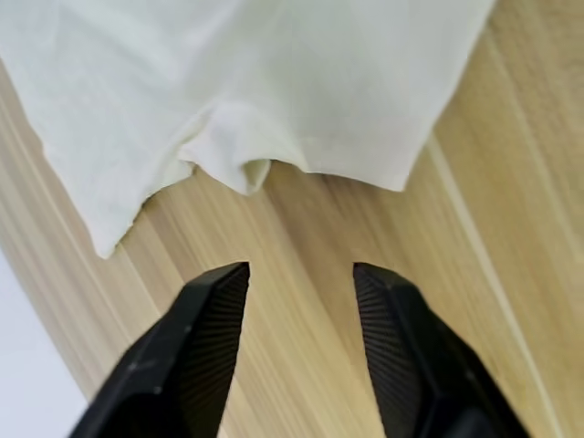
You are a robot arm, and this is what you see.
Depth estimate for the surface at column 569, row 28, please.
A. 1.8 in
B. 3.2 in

B

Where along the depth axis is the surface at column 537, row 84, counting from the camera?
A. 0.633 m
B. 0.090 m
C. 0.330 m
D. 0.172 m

B

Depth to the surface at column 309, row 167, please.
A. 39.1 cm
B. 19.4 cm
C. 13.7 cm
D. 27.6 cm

C

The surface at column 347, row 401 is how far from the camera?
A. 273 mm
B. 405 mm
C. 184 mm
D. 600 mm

C

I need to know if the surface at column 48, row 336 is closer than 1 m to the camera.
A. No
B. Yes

B

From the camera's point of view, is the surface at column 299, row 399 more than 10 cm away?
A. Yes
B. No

A

